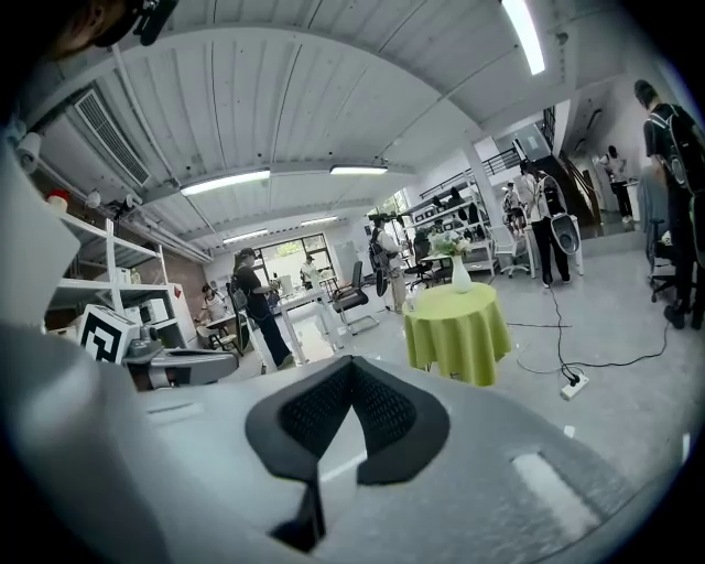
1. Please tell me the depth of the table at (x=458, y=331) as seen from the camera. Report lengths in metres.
The scene depth at the table at (x=458, y=331) is 0.58 m.
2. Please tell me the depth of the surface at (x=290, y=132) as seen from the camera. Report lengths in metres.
The scene depth at the surface at (x=290, y=132) is 1.67 m.
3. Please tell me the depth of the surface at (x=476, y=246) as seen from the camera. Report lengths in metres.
The scene depth at the surface at (x=476, y=246) is 2.59 m.
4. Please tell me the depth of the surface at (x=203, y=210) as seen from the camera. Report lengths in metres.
The scene depth at the surface at (x=203, y=210) is 2.46 m.
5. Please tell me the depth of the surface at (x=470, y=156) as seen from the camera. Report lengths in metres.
The scene depth at the surface at (x=470, y=156) is 2.49 m.
